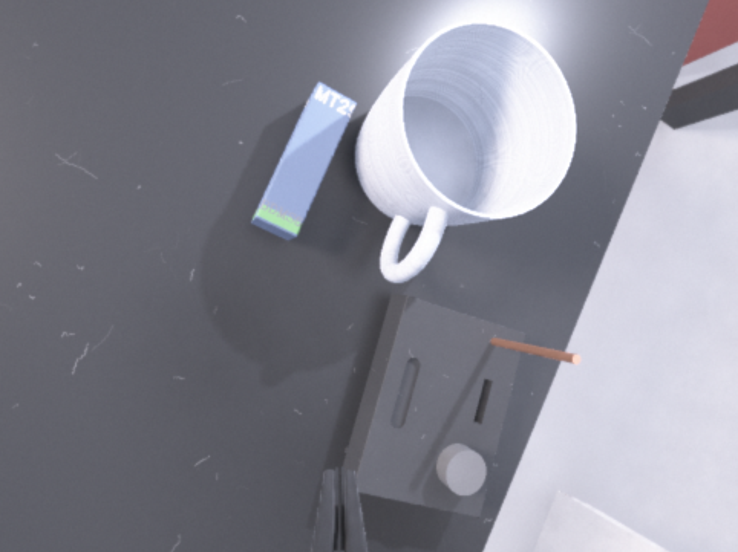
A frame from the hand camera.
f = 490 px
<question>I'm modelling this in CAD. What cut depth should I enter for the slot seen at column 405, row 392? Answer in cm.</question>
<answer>0.3 cm</answer>
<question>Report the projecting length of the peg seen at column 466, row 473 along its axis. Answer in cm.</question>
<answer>1.2 cm</answer>
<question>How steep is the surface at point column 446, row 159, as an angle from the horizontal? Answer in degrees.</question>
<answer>0°</answer>
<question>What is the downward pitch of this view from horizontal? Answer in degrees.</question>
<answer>71°</answer>
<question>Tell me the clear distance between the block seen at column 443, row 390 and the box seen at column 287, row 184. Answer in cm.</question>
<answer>7.5 cm</answer>
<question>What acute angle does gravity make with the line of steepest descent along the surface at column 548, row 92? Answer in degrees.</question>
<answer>0°</answer>
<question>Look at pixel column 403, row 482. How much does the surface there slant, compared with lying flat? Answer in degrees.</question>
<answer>0°</answer>
